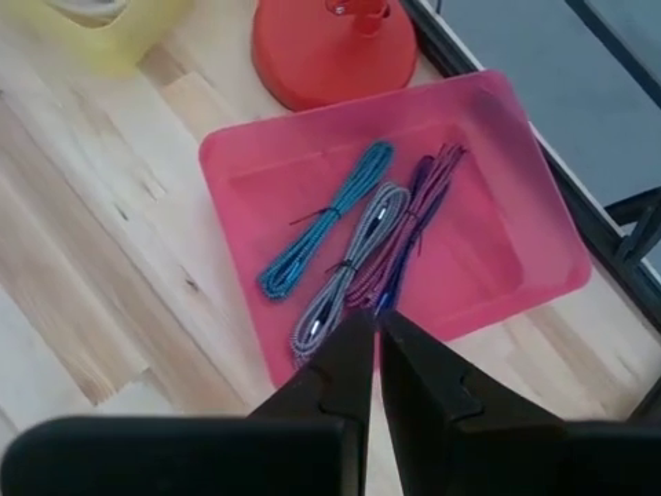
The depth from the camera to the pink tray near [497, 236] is 39.8 cm.
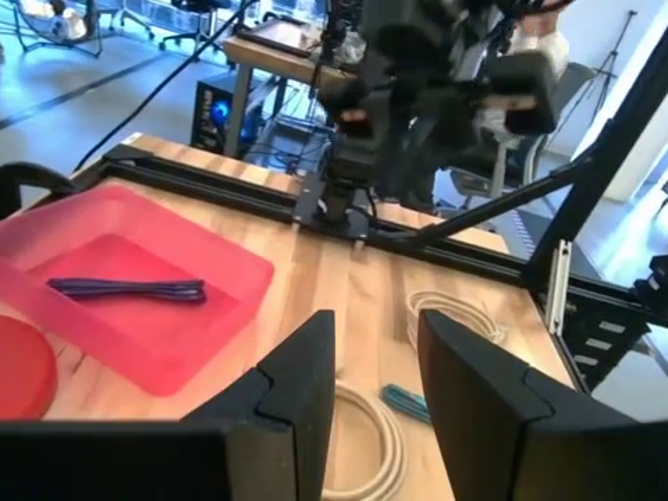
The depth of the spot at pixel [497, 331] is 64.1 cm.
